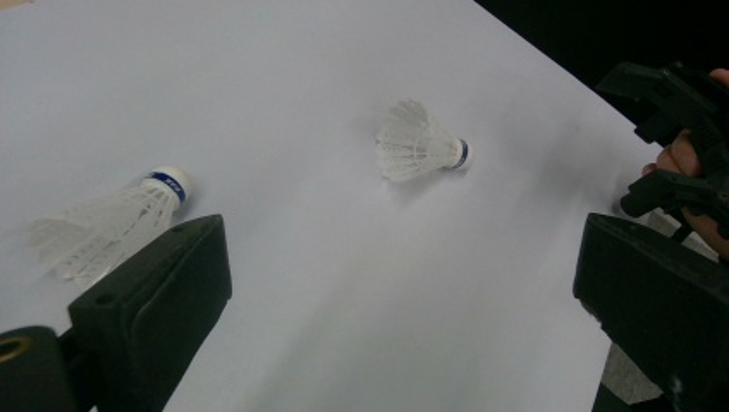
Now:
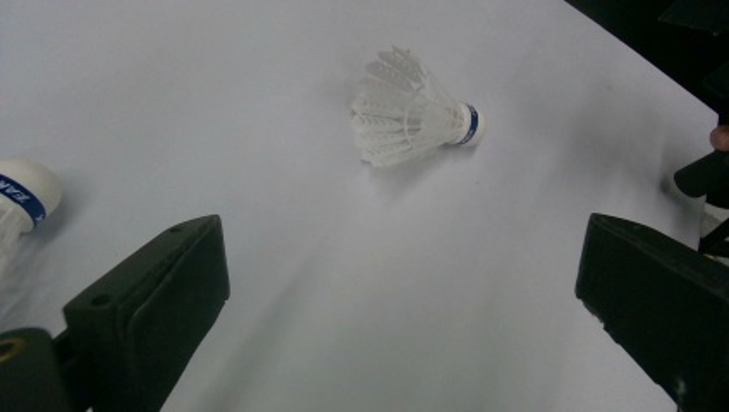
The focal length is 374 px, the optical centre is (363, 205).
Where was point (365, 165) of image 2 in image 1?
[385, 180]
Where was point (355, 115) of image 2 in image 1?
[378, 144]
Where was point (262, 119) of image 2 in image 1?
[313, 144]
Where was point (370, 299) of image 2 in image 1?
[387, 272]
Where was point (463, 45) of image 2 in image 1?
[461, 92]
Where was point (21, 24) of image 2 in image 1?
[156, 75]
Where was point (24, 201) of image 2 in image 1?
[178, 191]
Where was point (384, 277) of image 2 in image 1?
[397, 258]
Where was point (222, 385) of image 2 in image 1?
[291, 318]
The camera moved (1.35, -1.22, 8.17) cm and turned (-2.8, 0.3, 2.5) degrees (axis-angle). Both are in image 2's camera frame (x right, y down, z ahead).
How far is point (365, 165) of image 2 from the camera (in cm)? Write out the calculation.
Same point in image 1: (385, 180)
Lens distortion: small
Corrected for the turn = (385, 180) rotated by (2.8, -0.3, -2.5) degrees = (382, 161)
Parallax in x = 382 - 365 = 17 px
Pixels from centre = 382 - 363 = 19 px
Depth = (focal length · move right - pixels from centre · move ahead) / parallax = (374 · 1.35 - 19 · 8.17) / 17 = (504.9 - 155.23) / 17 = 349.67 / 17 = 20.6 cm
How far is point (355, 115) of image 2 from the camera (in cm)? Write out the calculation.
Same point in image 1: (378, 144)
Lens distortion: small
Corrected for the turn = (378, 144) rotated by (2.8, -0.3, -2.5) degrees = (373, 125)
Parallax in x = 373 - 355 = 18 px
Pixels from centre = 373 - 363 = 10 px
Depth = (focal length · move right - pixels from centre · move ahead) / parallax = (374 · 1.35 - 10 · 8.17) / 18 = (504.9 - 81.7) / 18 = 423.2 / 18 = 23.5 cm
